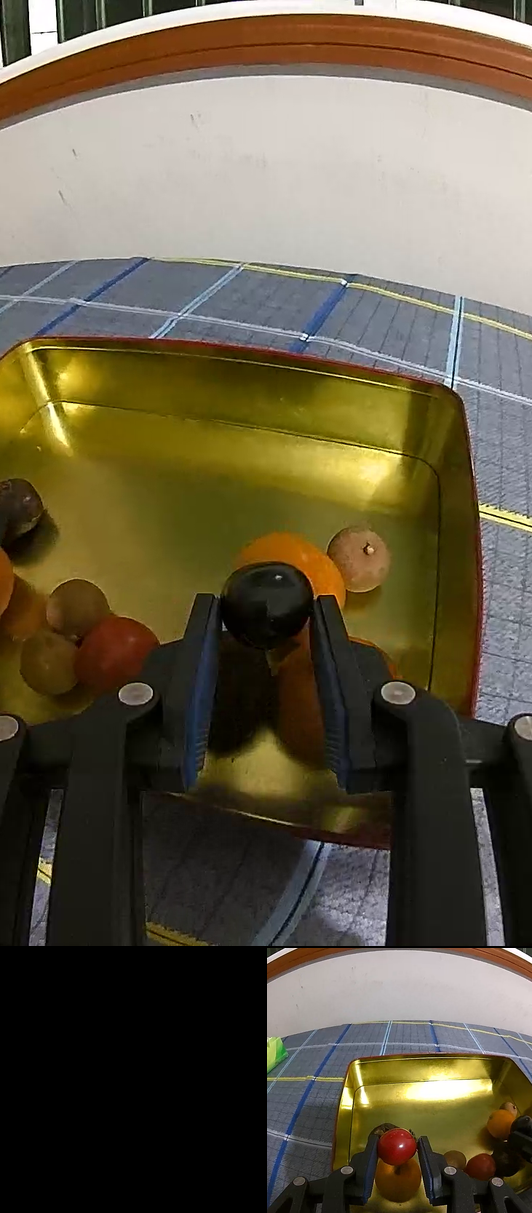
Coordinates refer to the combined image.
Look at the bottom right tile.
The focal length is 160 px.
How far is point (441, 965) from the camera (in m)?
0.35
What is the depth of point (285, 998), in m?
0.39
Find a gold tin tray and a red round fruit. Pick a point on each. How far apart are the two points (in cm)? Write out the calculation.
Gold tin tray: at (422, 1070), depth ≈ 21.2 cm
Red round fruit: at (396, 1149), depth ≈ 10.3 cm
Gap in the image plane ≈ 7.9 cm
Depth gap = 21.2 − 10.3 = 10.9 cm
Distance = √(gap in the image plane² + depth gap²) = √(7.9² + 10.9²) = 13.5 cm
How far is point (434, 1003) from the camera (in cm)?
45.5
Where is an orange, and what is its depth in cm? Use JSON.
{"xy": [397, 1179], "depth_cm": 11.3}
